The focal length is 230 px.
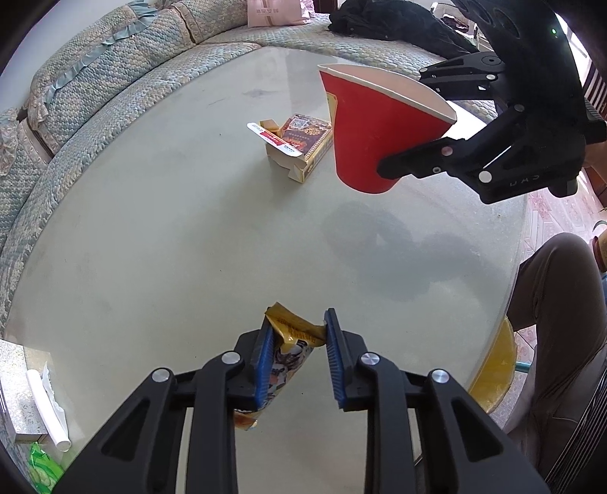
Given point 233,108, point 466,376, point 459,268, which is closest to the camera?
point 466,376

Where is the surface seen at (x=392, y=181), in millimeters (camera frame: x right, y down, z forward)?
(69, -56, 159)

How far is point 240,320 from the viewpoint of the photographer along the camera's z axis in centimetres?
18.1

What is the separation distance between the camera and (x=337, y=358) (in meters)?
0.082

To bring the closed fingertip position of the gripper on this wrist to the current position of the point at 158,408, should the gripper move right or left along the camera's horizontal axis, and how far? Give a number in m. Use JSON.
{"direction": "left", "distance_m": 0.043}

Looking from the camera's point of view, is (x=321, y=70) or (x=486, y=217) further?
(x=486, y=217)

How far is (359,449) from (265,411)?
82mm

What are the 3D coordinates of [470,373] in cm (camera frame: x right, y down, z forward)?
(15.2, 10.5, 14.8)

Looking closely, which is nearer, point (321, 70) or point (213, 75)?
point (321, 70)

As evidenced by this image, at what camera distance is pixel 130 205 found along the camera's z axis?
241mm

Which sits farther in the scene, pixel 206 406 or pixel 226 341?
pixel 226 341

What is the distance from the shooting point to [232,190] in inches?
9.12

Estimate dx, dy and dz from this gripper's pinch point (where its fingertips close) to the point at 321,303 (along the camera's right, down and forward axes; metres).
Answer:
(0.017, 0.003, 0.052)

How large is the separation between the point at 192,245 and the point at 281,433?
0.187m

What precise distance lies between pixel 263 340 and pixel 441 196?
232 millimetres

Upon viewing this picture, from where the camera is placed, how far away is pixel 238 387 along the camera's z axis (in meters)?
0.067

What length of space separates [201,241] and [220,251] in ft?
0.085

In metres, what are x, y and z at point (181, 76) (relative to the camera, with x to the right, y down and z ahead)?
(-0.412, -0.619, 0.544)

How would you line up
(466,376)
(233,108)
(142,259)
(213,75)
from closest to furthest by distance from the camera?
1. (466,376)
2. (142,259)
3. (233,108)
4. (213,75)

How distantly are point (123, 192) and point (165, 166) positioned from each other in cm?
7.6

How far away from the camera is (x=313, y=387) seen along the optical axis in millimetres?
158

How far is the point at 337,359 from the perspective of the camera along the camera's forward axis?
81 mm

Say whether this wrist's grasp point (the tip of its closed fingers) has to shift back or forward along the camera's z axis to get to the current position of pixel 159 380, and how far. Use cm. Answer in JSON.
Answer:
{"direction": "back", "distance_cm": 7.0}

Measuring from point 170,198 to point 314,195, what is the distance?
167 mm

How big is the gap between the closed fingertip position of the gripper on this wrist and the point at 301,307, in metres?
0.052

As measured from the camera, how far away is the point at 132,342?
17.5 cm

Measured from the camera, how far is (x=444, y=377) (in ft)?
0.199
